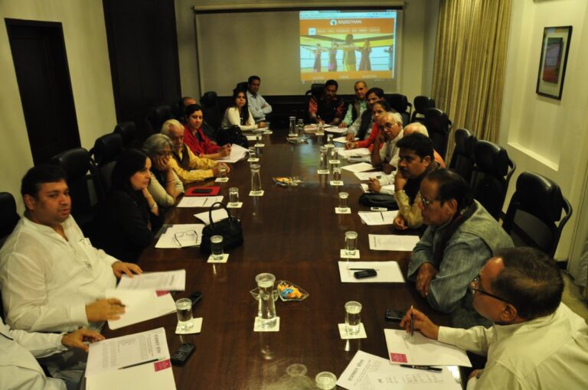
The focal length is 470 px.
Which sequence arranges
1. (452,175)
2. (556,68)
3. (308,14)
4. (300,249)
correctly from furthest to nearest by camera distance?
(308,14), (556,68), (300,249), (452,175)

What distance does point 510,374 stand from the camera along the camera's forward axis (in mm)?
1273

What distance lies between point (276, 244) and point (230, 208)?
681mm

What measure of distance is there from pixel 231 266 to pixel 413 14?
6.80m

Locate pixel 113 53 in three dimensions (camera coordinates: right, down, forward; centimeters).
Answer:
(-222, -175, 575)

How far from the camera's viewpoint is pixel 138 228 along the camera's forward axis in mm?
2602

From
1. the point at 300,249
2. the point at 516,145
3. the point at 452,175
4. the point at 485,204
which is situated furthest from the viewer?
the point at 516,145

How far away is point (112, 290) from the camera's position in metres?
2.14

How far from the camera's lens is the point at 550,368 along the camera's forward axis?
1245mm

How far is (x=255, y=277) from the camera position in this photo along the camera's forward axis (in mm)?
2047

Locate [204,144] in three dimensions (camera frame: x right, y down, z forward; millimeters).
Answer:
(-917, -516, 4805)

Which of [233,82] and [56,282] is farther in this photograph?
[233,82]

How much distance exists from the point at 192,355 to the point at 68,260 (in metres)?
0.87

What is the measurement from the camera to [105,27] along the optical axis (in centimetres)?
568

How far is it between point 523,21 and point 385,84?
11.2 feet

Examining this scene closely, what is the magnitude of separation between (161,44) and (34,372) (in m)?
6.49

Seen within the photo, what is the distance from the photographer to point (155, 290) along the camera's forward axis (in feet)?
6.81

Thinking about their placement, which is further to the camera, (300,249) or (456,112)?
(456,112)

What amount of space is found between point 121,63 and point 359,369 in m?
5.50

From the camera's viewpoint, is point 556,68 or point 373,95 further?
point 373,95

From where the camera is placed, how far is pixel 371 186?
3357mm

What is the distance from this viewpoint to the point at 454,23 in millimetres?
6402

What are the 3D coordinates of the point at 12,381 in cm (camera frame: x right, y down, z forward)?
(-98, 65, 162)
